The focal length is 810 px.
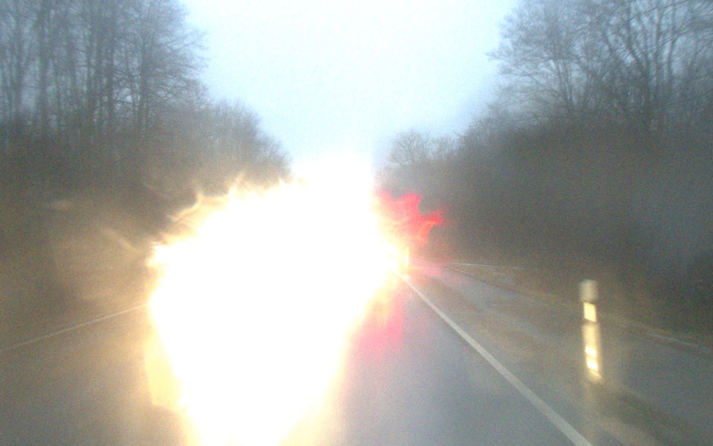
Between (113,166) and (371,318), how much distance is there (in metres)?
13.5

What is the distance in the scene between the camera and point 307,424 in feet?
21.9

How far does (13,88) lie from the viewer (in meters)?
31.8

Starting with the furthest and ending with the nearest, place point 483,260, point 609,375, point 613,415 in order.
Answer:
point 483,260 → point 609,375 → point 613,415

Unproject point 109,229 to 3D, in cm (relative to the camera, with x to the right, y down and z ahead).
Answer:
(-1340, 34, 4422)

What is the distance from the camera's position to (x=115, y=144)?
32.1 m

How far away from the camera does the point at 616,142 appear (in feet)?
110

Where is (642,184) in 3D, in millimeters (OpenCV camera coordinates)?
(12127, -1563, 33950)

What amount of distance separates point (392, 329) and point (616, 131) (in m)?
15.5

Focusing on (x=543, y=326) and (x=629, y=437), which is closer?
(x=629, y=437)

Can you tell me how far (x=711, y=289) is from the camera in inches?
886

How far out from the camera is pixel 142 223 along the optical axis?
47201 mm

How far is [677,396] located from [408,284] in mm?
15322

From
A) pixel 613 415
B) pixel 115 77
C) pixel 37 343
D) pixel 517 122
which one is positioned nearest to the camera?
pixel 613 415

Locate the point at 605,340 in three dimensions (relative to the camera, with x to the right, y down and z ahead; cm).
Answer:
(272, 122, 869)

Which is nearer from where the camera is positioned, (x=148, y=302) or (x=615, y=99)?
(x=148, y=302)

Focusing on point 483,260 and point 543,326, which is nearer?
point 543,326

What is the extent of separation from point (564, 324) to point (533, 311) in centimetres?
37

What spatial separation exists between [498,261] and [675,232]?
2559cm

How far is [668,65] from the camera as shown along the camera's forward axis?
32.4m

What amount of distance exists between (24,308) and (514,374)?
23.7m

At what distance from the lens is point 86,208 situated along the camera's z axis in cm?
3982

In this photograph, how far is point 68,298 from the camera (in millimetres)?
28540
